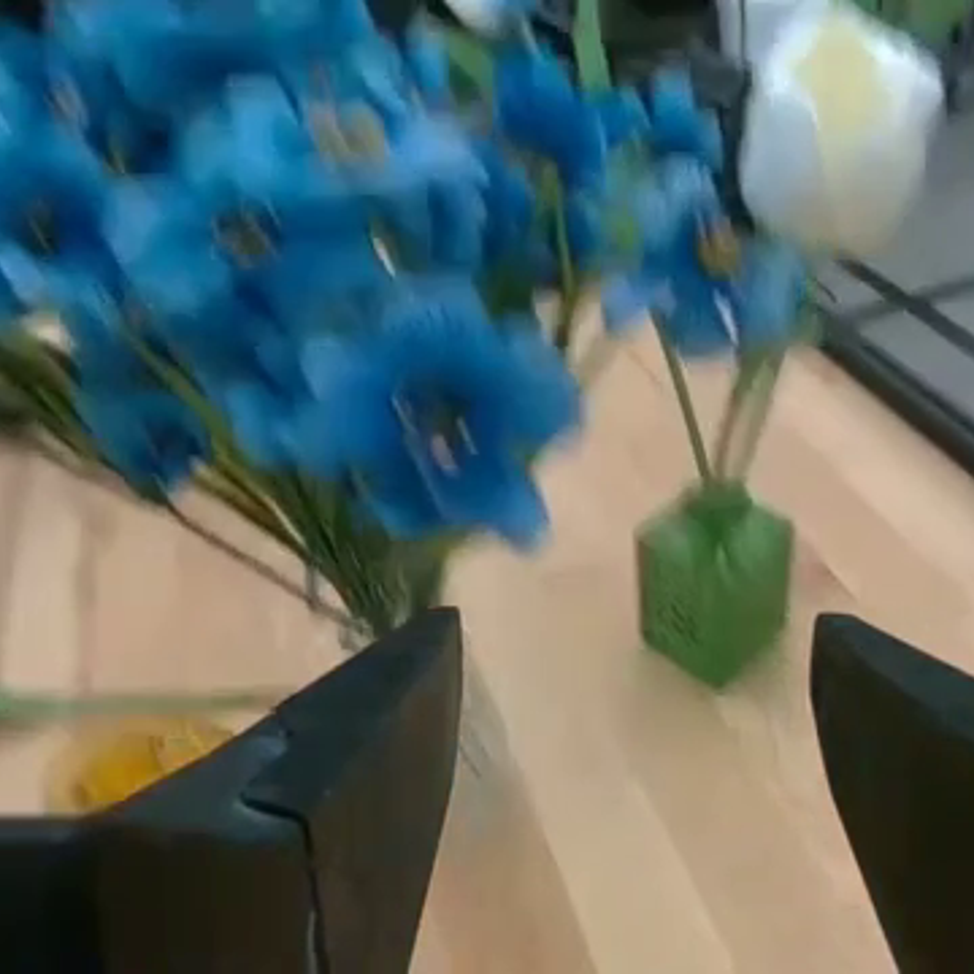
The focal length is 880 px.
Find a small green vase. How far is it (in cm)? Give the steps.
Position in the image: (715, 542)
Edge pixels: (639, 585), (788, 585)
Apparent size = 788 − 639 = 149 px
True size ≈ 6.7 cm
Distance from the camera = focal length × true size ÷ apparent size = 880 × 6.7 ÷ 149 = 39.6 cm
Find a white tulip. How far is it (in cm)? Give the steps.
Position in the image: (842, 109)
Edge pixels: (747, 107), (922, 154)
Apparent size = √((922 − 747)² + (154 − 107)²) = 181 px
True size ≈ 3.0 cm
Distance from the camera = focal length × true size ÷ apparent size = 880 × 3.0 ÷ 181 = 14.6 cm
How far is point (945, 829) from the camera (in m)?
0.076
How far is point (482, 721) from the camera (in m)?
0.402
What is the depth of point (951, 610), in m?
0.425
